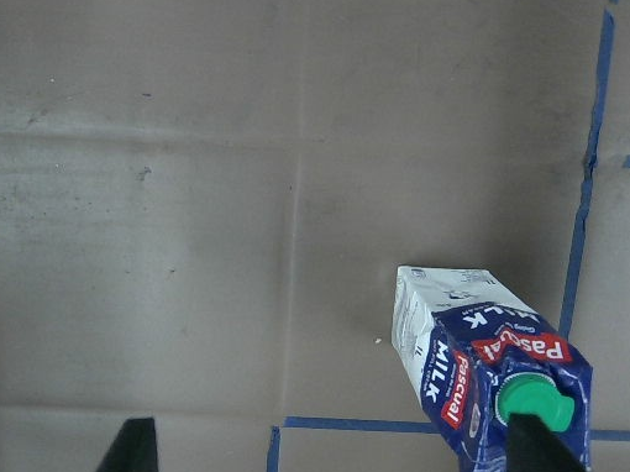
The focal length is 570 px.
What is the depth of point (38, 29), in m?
0.426
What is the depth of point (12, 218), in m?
0.452
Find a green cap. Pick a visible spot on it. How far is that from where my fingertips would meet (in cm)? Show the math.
Where the fingertips would meet: pixel (328, 430), depth ≈ 16.0 cm
Green cap: pixel (525, 392), depth ≈ 28.3 cm
Ahead = object depth - fingertip depth = 28.3 - 16.0 = 12.3 cm
Right of the fingertips ≈ 10.7 cm
Down from the fingertips ≈ 2.5 cm
Distance = √(ahead² + right² + down²) = √(12.3² + 10.7² + 2.5²) = 16.5 cm
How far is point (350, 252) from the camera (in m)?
0.460
